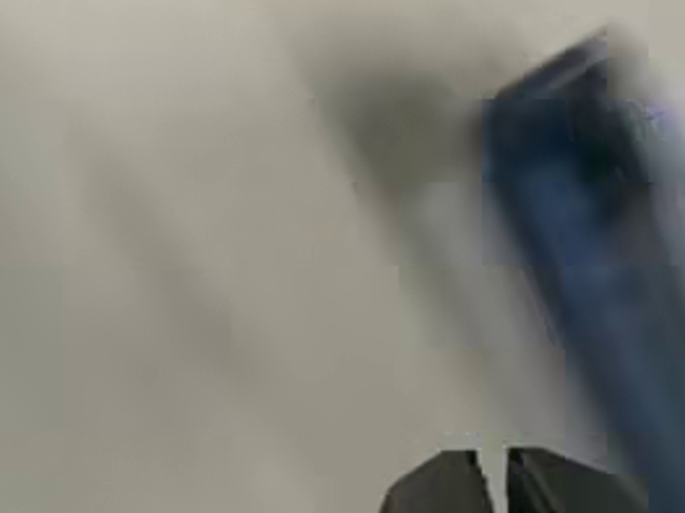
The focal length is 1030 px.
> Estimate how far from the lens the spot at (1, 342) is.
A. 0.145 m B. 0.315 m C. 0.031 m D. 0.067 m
A
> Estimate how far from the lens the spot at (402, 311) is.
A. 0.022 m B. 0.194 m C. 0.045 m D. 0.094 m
B
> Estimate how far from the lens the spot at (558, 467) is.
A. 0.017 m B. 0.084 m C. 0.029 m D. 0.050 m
B
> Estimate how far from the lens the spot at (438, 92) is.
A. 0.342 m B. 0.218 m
B
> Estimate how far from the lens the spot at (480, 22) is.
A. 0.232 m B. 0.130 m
A
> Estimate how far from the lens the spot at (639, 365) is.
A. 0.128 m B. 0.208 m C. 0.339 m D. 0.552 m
B
